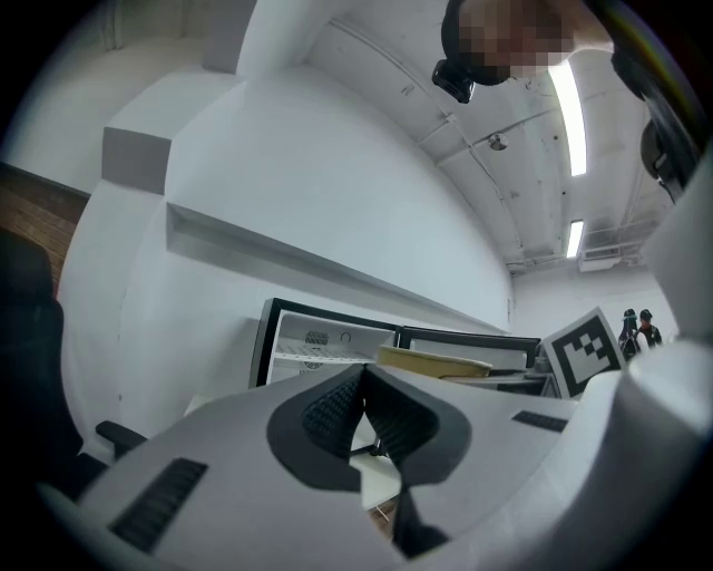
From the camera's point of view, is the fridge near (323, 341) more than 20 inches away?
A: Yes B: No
A

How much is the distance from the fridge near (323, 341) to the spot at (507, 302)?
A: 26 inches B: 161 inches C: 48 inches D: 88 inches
B

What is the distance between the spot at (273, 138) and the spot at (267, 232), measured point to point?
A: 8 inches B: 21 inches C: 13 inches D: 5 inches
B

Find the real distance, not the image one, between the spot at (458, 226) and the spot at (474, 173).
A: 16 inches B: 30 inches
B

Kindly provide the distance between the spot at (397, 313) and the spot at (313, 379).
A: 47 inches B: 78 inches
A

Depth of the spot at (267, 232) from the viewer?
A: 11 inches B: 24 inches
B

